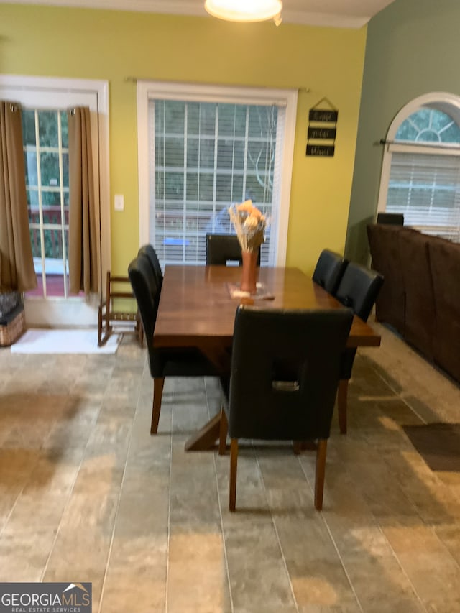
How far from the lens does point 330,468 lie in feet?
7.96

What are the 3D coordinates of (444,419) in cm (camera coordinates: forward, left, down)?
(298, -132, 69)

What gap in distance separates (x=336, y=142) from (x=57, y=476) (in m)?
3.41

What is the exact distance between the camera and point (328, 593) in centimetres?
170

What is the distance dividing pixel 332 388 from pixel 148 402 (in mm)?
1439

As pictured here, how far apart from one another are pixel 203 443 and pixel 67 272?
245cm

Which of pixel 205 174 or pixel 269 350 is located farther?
pixel 205 174

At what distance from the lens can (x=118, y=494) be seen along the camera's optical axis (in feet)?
7.11

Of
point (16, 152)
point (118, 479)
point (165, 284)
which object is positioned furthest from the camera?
point (16, 152)

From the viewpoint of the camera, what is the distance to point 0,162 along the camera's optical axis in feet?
12.6

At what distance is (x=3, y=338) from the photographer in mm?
3848

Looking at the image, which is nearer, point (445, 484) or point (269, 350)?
point (269, 350)

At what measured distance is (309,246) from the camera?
4.41 m

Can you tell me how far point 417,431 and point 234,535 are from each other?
4.56 feet

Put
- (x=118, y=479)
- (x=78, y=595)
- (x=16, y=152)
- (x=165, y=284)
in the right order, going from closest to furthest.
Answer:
(x=78, y=595), (x=118, y=479), (x=165, y=284), (x=16, y=152)

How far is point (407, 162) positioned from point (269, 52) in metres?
2.18

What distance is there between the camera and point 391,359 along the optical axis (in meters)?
3.94

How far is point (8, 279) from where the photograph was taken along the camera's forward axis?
4.05 m

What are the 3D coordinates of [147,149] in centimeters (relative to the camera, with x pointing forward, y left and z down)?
(405, 69, -131)

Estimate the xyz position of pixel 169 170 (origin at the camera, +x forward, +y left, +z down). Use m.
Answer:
(4.20, 0.52, -1.17)

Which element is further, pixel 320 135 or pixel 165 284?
pixel 320 135

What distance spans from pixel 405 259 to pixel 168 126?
2.25m

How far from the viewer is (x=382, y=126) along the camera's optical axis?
5.09 meters
